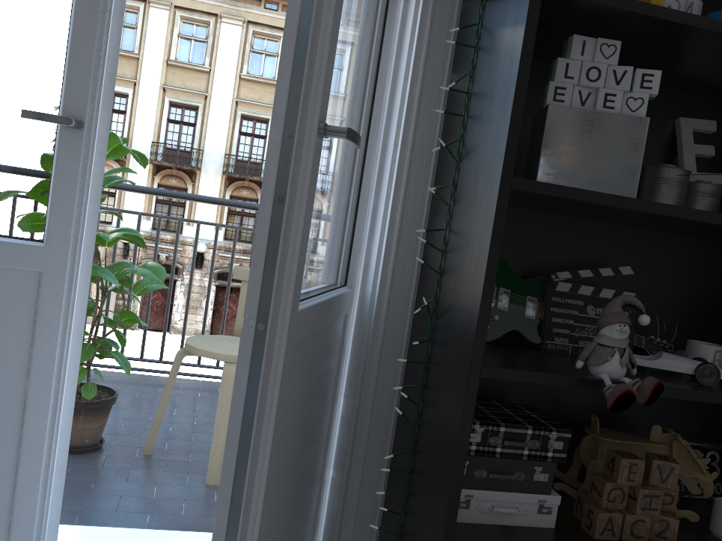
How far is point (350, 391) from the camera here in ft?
4.81

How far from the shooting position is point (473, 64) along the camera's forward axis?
122 cm

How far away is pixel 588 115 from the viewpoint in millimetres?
1106

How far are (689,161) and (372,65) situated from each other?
2.30 feet

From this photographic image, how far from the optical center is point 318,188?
3.43 ft

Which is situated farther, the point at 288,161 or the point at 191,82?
the point at 191,82

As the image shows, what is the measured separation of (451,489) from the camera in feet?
3.47

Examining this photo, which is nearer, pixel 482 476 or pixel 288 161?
pixel 288 161

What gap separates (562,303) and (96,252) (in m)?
1.70

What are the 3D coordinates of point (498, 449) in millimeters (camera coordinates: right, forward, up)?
(245, 1185, -319)

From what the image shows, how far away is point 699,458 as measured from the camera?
54.7 inches

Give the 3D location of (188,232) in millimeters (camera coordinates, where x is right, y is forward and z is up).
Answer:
(-5999, 22958, 1338)

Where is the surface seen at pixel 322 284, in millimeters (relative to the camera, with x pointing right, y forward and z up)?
(-70, 1206, -25)

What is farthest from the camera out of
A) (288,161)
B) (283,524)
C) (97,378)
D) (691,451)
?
(97,378)

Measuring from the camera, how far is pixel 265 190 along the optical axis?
0.96 metres

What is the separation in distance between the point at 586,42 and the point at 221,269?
22.8 m

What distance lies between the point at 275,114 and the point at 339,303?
0.49 metres

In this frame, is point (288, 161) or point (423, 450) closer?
point (288, 161)

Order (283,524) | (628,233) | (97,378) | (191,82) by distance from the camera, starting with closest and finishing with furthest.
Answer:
(283,524) < (628,233) < (97,378) < (191,82)

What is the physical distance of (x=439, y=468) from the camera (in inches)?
43.9

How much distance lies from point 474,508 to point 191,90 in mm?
23172

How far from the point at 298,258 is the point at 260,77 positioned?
76.6 ft

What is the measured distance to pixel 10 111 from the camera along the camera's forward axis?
4.48ft
